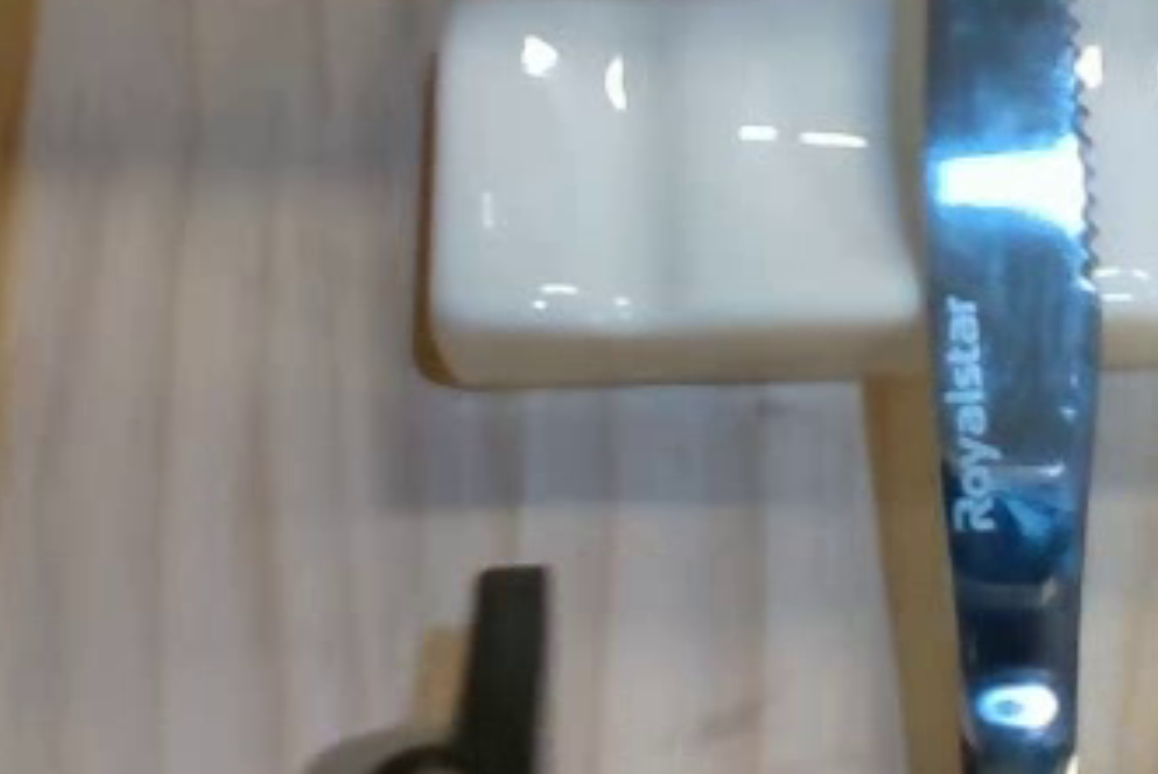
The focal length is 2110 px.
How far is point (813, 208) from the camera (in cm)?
22.7
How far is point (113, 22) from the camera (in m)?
0.261
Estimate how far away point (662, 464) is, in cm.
24.4
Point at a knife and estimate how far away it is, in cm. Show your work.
Pixel: (1002, 117)
Opposite edges: (928, 315), (1096, 306)
Apparent span = √((1096 − 928)² + (315 − 306)²) = 168 px
Real span ≈ 1.7 cm
Depth = focal length × real span / apparent span = 2110 × 1.7 / 168 = 21.4 cm
